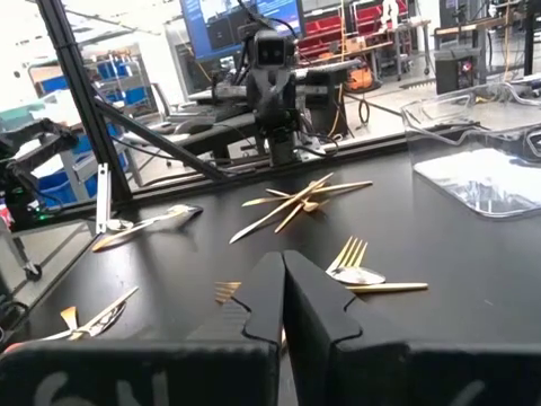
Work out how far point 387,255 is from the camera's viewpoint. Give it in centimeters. Somewhere near 39.3 cm.
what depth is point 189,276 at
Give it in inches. 16.8 in or so.
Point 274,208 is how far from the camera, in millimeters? Depth: 559 mm.
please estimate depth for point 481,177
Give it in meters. Estimated at 0.509 m.
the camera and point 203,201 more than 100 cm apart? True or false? False
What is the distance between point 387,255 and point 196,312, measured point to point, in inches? About 8.1 in, straight-line.
